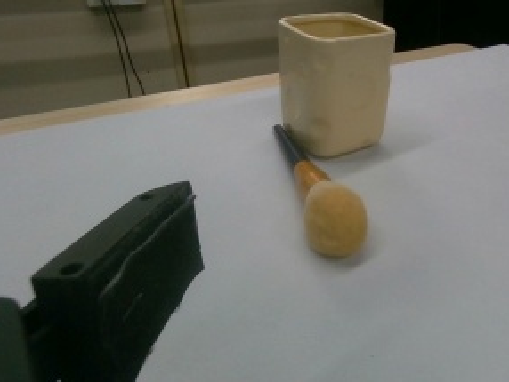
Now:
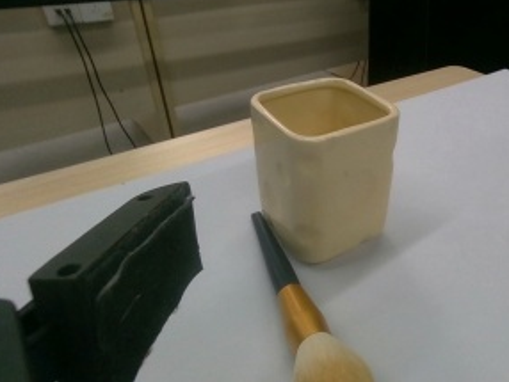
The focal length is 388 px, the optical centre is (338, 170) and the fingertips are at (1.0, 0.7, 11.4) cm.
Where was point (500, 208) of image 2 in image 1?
[484, 135]
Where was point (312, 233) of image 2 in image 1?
[323, 126]
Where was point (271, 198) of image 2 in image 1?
[291, 103]
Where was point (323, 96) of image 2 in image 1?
[335, 28]
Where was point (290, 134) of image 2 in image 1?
[309, 36]
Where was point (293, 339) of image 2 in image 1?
[303, 192]
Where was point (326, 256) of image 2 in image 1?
[333, 151]
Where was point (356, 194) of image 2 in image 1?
[359, 96]
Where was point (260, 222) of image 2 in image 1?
[280, 131]
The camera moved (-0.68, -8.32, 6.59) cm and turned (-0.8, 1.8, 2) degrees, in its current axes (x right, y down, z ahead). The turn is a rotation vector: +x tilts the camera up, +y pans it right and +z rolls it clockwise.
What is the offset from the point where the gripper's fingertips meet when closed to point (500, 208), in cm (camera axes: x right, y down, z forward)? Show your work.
Same point in image 1: (484, 135)
Lens distortion: small
Corrected for the turn = (484, 135) rotated by (0.8, -1.8, -2) degrees = (469, 125)
Parallax in y = 125 - 208 = -83 px
Pixels from centre = 125 - 170 = -45 px
Depth = (focal length × move down - pixels from centre × move ahead) / parallax = (388 × (-8.32) - (-45) × 6.59) / (-83) = (-3228.16 - (-296.55)) / (-83) = -2931.61 / (-83) = 35.3 cm
Right of the camera ≈ 14.9 cm
Down from the camera ≈ 3.5 cm
From the fingertips = (right, down, depth) - fingertips = (14.9, 3.5, 35.3) - (1.0, 0.7, 11.4) = (13.9, 2.8, 23.9) cm
Between the fingers? no
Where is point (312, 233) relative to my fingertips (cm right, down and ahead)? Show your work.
Same point in image 1: (323, 126)
Lens distortion: small
Corrected for the turn = (323, 126) rotated by (0.8, -1.8, -2) degrees = (309, 121)
Parallax in y = 121 - 233 = -112 px
Pixels from centre = 121 - 170 = -49 px
Depth = (focal length × move down - pixels from centre × move ahead) / parallax = (388 × (-8.32) - (-49) × 6.59) / (-112) = (-3228.16 - (-322.91)) / (-112) = -2905.25 / (-112) = 25.9 cm
Right of the camera = (x - centre x) × depth / focal length = (312 - 338) × 25.9 / 388 = -1.7 cm
Down from the camera = (y - centre y) × depth / focal length = (233 - 170) × 25.9 / 388 = 4.2 cm
From the fingertips = (right, down, depth) - fingertips = (-1.7, 4.2, 25.9) - (1.0, 0.7, 11.4) = (-2.7, 3.5, 14.5) cm
Between the fingers? no
